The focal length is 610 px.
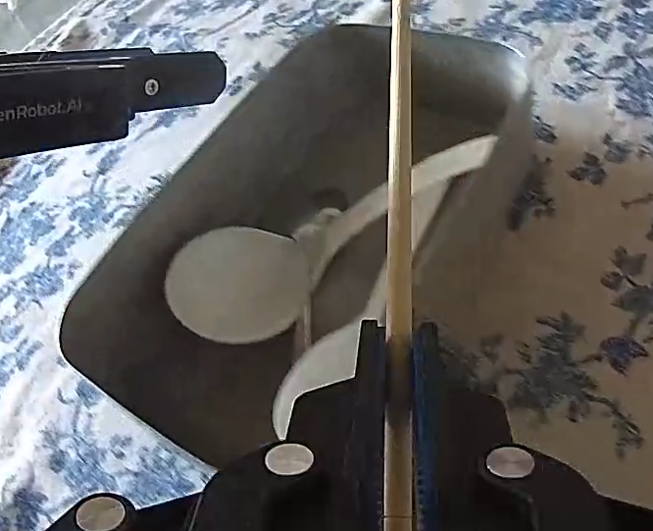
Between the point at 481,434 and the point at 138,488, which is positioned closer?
the point at 481,434

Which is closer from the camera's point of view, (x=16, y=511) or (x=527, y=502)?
(x=527, y=502)

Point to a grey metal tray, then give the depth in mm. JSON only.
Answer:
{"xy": [245, 140], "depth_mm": 276}

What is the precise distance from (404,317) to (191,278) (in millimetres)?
135

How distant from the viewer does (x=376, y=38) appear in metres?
0.284

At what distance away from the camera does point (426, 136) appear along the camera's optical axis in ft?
0.961

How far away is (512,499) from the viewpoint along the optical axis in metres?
0.074

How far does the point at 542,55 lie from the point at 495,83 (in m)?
0.081

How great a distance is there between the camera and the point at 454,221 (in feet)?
0.642

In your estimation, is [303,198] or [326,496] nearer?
[326,496]

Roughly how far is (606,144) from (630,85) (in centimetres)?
5.0

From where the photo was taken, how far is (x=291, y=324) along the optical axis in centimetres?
25.3

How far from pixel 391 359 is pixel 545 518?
0.179ft

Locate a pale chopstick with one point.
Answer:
[399,170]

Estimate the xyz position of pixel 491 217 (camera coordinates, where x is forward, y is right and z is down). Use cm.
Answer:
(23.0, 6.4, -1.8)

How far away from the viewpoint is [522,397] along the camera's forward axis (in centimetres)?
20.6

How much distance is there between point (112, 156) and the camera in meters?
0.368

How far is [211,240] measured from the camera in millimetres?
252

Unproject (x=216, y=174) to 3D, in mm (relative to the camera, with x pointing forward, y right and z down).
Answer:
(267, -50, -40)
